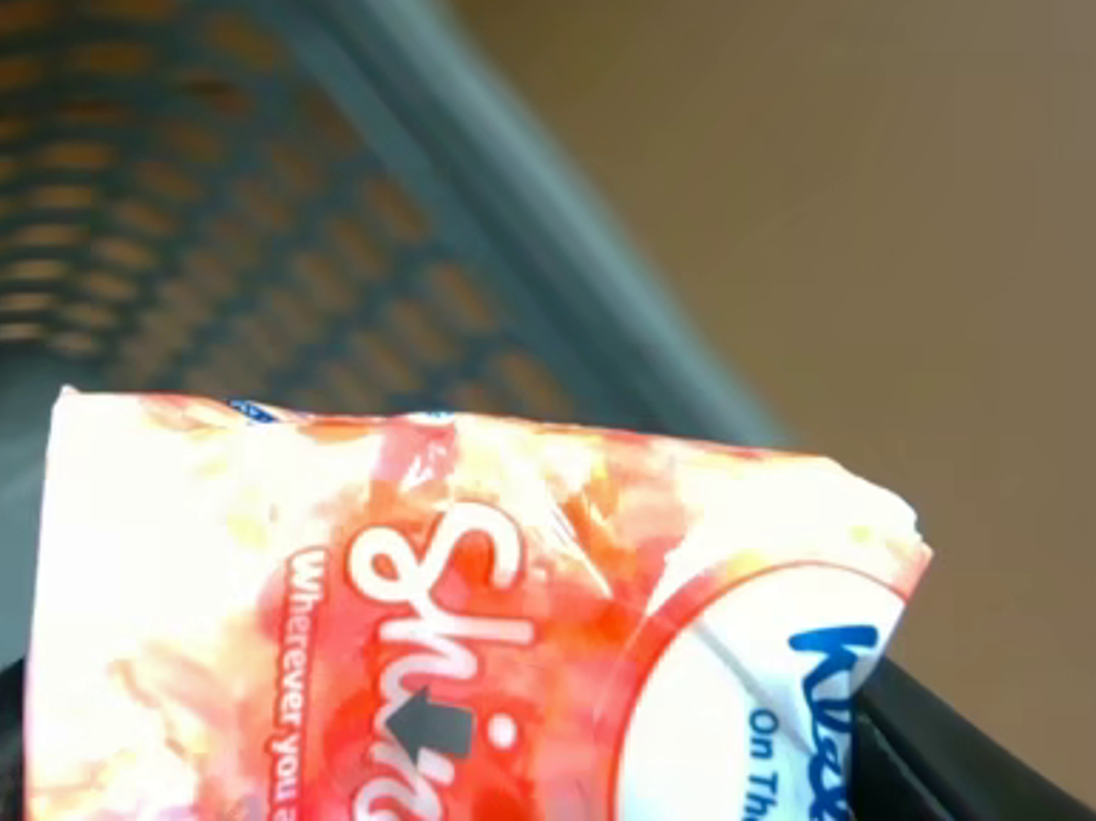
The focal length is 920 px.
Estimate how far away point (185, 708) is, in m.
0.066
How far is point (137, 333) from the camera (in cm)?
38.6
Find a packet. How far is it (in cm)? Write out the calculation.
Pixel: (427, 617)
Edge pixels: (38, 605), (890, 632)
Apparent span = sqrt((890 - 38)**2 + (632 - 605)**2) = 852 px
Actual span ~ 6.4 cm
Distance = focal length * actual span / apparent span = 920 * 6.4 / 852 = 6.9 cm
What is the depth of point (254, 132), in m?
0.300
